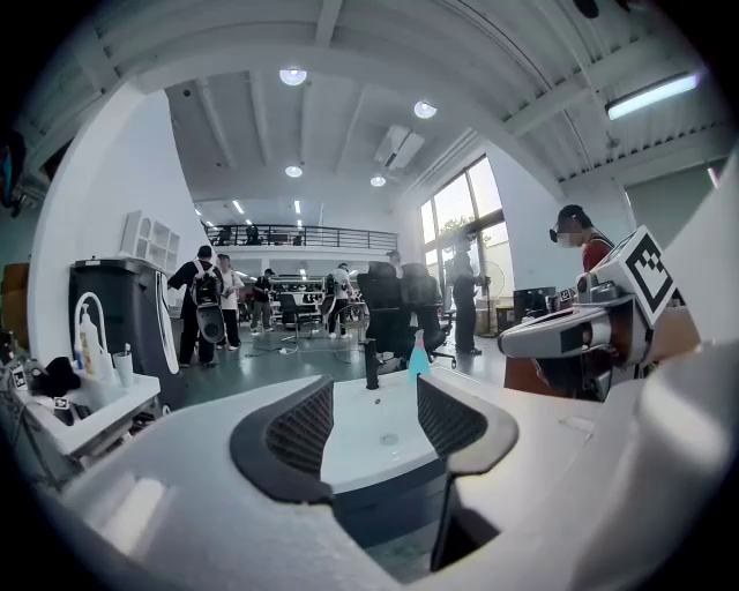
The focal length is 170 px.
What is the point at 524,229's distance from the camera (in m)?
2.678

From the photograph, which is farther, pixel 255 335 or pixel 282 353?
pixel 255 335

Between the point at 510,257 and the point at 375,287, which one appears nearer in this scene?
the point at 375,287

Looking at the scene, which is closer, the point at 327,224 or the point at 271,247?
the point at 271,247

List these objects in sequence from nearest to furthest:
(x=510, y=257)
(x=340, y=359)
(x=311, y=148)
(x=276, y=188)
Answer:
(x=340, y=359) < (x=510, y=257) < (x=311, y=148) < (x=276, y=188)

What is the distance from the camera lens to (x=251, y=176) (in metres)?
4.903

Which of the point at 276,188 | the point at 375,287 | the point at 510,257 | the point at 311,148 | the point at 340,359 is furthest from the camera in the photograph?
the point at 276,188

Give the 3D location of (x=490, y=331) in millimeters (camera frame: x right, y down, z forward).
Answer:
(2419, 863, 3134)

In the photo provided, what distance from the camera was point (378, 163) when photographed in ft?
18.027

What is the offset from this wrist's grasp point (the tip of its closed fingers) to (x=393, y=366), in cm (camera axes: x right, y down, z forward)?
(23.1, 82.6, 178.3)

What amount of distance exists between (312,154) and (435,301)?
6.439 meters

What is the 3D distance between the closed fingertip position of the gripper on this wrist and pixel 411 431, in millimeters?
548

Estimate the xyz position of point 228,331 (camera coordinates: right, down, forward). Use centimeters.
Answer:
(-258.0, 75.3, 255.5)

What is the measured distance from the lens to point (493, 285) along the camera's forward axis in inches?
145.77

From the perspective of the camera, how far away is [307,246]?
5.741m

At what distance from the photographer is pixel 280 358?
7.413 feet

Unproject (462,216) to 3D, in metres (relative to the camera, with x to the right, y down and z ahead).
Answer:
(2.635, -2.156, 4.551)

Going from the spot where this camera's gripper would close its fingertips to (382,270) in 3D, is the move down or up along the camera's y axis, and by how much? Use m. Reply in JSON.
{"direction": "up", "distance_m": 0.241}

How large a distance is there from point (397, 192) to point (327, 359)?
672.3 centimetres

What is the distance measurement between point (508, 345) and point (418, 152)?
676.2 centimetres

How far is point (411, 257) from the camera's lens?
21.672 ft

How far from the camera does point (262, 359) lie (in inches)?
85.03

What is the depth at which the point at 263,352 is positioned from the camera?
8.136 feet

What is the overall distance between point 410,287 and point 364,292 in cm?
55.8

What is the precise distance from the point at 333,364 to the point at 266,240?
223.94 inches

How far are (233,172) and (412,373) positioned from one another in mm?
7888

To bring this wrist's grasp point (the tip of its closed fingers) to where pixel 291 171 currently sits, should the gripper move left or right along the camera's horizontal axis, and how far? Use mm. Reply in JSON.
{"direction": "left", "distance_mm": 2479}
